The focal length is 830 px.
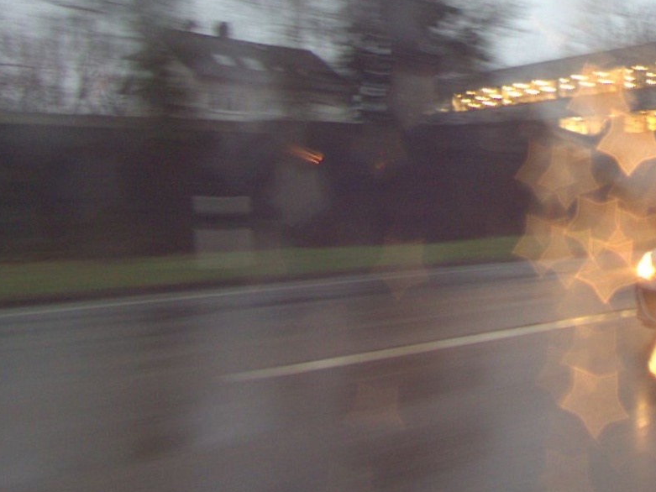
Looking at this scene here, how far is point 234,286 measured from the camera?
456 inches

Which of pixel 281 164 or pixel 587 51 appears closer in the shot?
pixel 281 164

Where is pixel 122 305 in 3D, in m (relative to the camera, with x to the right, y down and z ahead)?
(-2.33, 0.64, 10.16)

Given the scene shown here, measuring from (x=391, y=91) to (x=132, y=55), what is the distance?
27.1ft

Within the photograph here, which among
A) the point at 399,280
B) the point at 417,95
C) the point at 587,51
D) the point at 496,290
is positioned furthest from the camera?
the point at 587,51

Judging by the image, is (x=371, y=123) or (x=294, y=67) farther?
(x=371, y=123)

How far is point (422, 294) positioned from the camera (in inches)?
423

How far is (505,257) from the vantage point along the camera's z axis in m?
15.2

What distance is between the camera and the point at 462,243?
18406 millimetres

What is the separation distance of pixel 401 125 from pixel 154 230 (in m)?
8.50

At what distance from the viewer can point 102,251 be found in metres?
15.6

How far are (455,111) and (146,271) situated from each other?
468 inches

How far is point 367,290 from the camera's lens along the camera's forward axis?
11.1 metres

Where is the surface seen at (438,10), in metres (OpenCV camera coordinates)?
(2.88, -5.88, 21.09)

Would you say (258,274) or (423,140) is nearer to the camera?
(258,274)

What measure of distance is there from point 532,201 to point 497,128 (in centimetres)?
230

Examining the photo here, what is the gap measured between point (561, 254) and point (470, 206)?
20.6ft

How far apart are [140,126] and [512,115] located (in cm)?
1165

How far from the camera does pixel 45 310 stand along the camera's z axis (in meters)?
9.95

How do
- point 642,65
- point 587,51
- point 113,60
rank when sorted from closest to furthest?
point 113,60 → point 587,51 → point 642,65

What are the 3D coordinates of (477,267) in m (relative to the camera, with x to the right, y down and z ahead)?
(2.47, 0.35, 13.56)

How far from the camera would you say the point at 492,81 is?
2392cm

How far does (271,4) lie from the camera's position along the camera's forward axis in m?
17.9
